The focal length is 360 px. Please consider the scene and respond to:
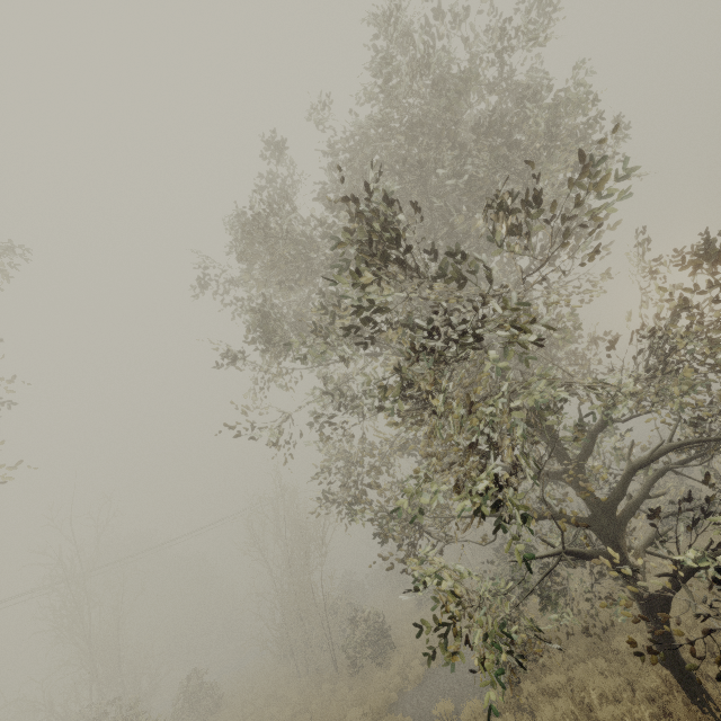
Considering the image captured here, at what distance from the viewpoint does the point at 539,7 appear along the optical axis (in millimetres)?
8141

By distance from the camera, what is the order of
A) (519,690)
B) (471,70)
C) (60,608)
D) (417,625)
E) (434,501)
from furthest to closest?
(60,608) > (519,690) > (471,70) > (417,625) > (434,501)

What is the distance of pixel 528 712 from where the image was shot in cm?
944

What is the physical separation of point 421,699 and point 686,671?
31.8 ft

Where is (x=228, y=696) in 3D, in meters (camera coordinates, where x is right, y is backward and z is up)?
(-8.82, -24.02, -22.40)

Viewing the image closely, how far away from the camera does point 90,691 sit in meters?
22.2

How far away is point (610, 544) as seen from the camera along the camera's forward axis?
728cm

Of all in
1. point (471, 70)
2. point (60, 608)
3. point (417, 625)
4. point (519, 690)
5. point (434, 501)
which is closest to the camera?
point (434, 501)

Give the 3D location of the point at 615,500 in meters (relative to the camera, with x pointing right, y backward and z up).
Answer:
(5.14, -7.27, -2.83)

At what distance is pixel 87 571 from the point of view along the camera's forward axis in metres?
22.7

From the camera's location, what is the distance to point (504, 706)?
9750 mm

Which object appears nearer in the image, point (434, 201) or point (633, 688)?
point (434, 201)

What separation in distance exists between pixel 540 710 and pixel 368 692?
309 inches

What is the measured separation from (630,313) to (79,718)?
100ft

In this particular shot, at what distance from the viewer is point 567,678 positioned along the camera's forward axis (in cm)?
965

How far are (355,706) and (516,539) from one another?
1584 centimetres

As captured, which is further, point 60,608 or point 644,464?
point 60,608

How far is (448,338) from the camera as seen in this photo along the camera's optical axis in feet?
13.2

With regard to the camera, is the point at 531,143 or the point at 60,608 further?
the point at 60,608

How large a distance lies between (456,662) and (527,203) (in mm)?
17240
